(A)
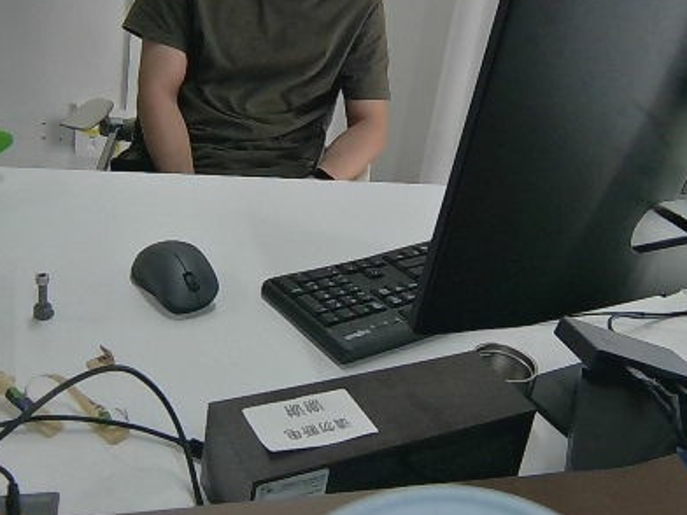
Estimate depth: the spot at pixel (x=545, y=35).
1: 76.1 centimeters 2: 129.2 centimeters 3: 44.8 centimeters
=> 3
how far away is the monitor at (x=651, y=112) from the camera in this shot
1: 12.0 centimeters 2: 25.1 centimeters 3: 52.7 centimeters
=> 3
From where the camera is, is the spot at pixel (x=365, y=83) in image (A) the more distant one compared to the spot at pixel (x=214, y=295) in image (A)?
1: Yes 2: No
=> 1
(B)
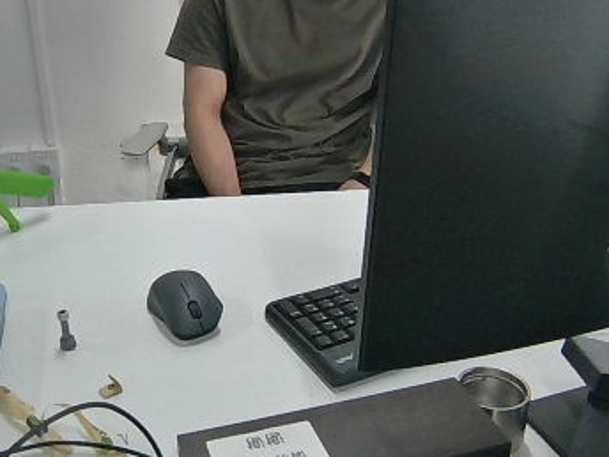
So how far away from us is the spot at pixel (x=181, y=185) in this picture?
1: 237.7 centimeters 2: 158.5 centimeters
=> 2
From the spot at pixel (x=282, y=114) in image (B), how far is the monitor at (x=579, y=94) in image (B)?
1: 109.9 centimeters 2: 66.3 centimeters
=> 1
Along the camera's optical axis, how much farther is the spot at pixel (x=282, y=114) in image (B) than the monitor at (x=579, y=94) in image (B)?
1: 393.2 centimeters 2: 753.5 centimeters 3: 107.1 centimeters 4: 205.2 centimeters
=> 3
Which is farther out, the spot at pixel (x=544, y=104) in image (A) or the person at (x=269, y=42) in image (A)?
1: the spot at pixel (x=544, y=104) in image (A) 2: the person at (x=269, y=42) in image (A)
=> 2
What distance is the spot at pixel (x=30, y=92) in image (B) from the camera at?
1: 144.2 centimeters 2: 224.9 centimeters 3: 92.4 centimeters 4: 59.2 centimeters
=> 2
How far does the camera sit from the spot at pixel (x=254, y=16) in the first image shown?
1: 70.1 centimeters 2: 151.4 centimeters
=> 2
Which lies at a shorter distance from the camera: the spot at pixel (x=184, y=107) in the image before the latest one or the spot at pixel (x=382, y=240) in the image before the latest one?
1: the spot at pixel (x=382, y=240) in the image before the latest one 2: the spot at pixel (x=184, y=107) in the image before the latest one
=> 1
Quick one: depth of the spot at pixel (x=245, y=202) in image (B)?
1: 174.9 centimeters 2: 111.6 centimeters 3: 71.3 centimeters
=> 2
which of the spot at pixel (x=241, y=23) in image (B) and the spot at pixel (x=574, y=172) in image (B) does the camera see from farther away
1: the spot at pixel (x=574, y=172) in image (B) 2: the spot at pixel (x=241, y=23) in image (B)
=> 2
